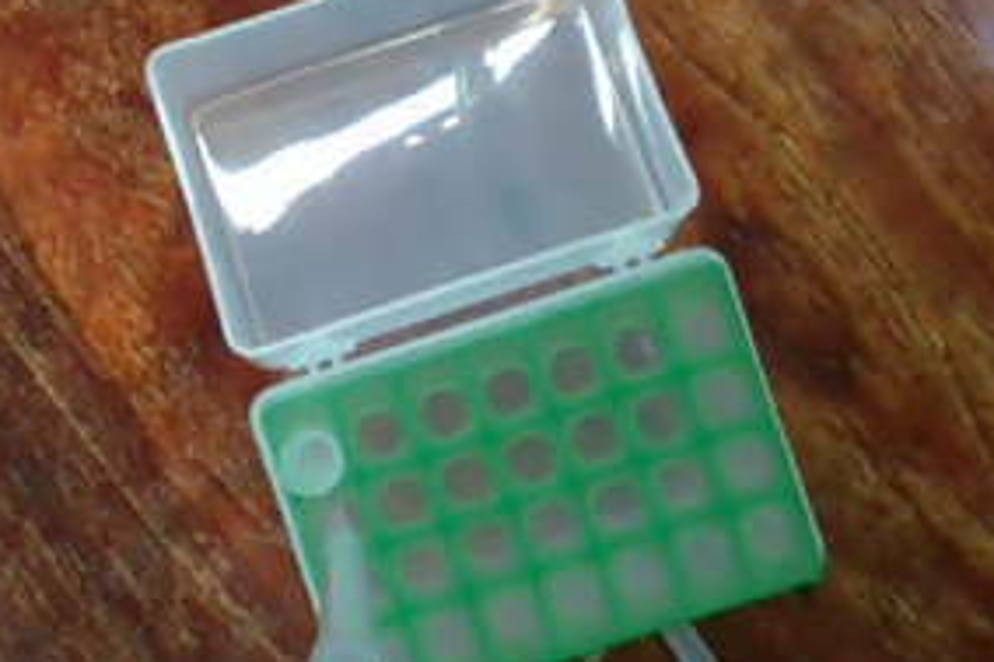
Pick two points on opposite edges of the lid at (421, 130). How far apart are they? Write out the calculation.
True size ≈ 14.8 cm
Edge pixels: (191, 207), (643, 58)
Size in the image = √((643 - 191)² + (207 - 58)²) = 476 px
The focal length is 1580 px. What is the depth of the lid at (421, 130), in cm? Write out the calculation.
Distance from the camera = focal length × true size / size in the image = 1580 × 14.8 / 476 = 49.1 cm
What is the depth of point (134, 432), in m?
0.524
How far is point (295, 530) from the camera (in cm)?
39.2
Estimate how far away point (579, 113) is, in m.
0.506
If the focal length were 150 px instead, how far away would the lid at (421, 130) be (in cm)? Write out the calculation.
Distance from the camera = focal length × true size / size in the image = 150 × 14.8 / 476 = 4.7 cm
